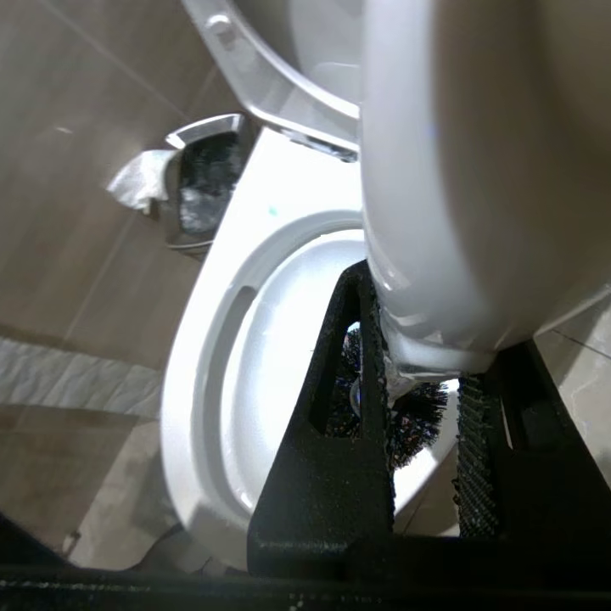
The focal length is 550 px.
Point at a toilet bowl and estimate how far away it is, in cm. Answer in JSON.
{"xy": [288, 240], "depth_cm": 68.2}
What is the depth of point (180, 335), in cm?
67.5
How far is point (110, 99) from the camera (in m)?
0.83
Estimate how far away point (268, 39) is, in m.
0.50
